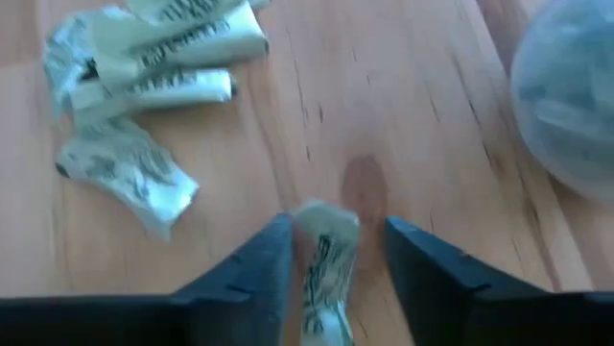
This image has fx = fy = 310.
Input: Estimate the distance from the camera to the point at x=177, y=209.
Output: 10.0 centimeters
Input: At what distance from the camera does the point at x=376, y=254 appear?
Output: 10.0 centimeters
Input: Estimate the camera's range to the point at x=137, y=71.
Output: 10.7 centimeters
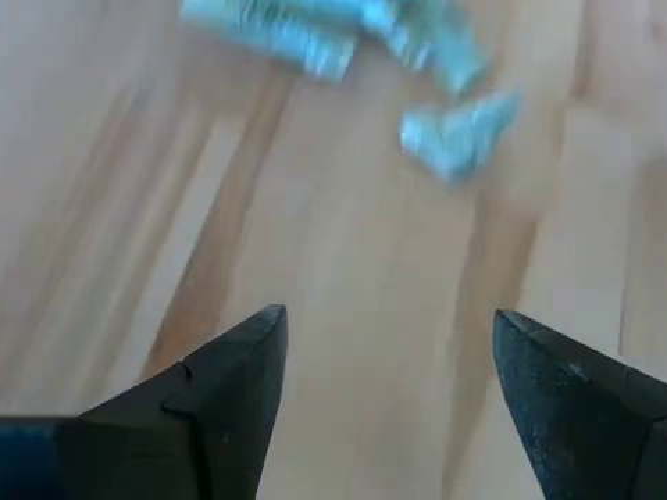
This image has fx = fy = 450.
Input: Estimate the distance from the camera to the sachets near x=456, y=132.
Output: 17.2 centimeters
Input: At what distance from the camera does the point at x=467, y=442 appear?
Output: 15.7 centimeters
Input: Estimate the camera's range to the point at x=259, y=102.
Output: 16.0 centimeters
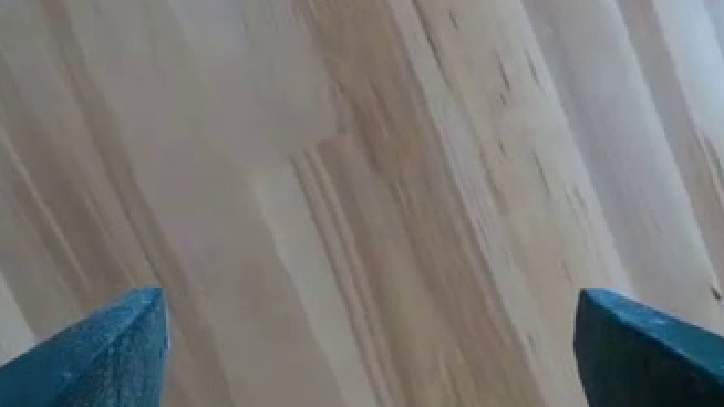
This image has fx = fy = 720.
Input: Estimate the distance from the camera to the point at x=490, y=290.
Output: 29.3 centimeters
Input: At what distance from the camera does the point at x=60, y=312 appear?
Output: 23.6 centimeters
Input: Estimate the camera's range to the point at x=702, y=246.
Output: 33.1 centimeters
